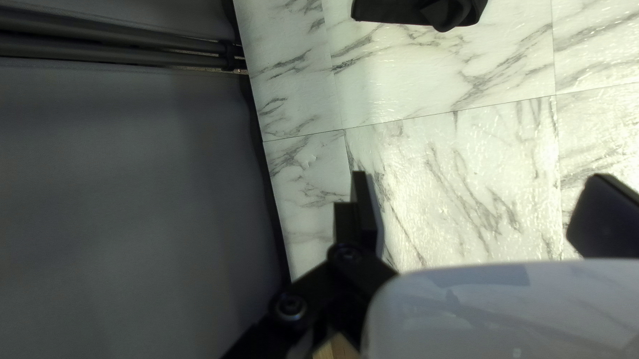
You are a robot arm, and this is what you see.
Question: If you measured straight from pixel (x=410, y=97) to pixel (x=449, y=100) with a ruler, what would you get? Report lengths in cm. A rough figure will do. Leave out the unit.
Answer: 6

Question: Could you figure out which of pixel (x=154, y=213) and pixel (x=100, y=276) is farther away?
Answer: pixel (x=154, y=213)

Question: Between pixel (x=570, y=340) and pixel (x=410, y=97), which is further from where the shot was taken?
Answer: pixel (x=410, y=97)

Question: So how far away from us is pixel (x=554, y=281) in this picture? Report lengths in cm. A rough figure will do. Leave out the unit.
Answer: 7

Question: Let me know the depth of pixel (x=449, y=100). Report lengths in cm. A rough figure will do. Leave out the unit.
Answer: 54

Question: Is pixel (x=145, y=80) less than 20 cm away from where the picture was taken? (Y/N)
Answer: N.

